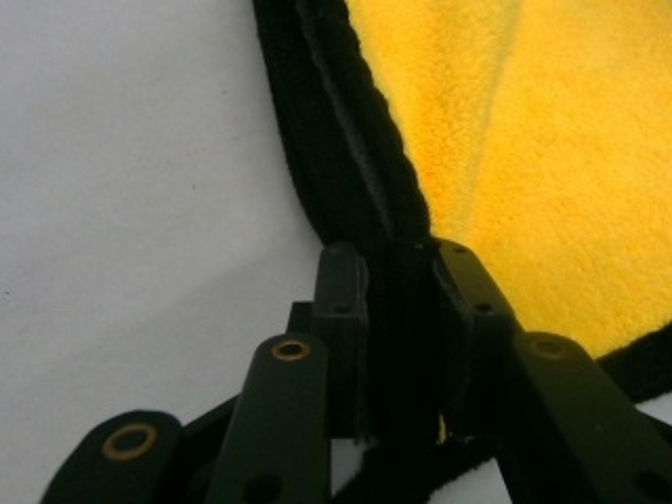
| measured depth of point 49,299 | 0.11 meters |
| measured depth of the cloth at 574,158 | 0.13 meters |
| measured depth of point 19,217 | 0.11 meters |
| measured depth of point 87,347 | 0.10 meters |
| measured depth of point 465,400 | 0.08 meters |
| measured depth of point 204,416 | 0.07 meters |
